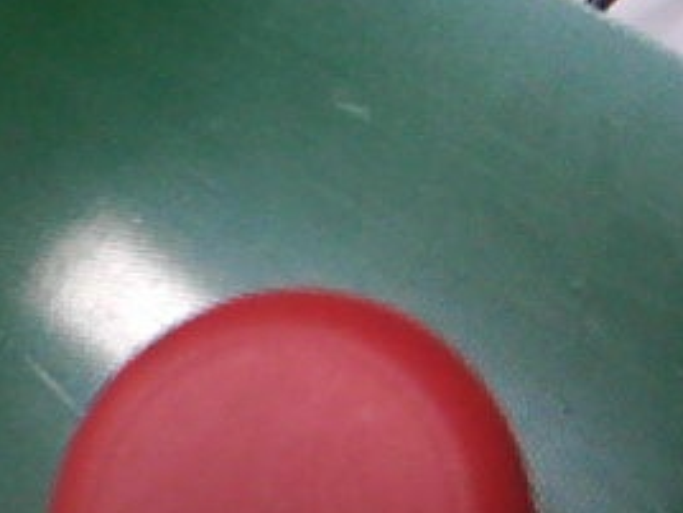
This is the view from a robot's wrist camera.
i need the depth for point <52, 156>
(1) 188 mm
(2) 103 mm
(1)
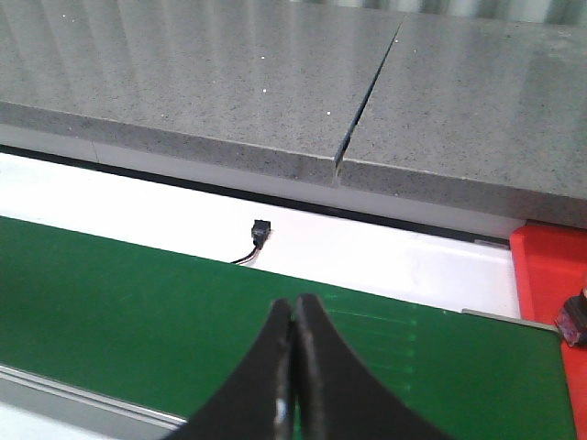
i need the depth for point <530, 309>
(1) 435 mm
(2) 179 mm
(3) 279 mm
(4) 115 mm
(1)
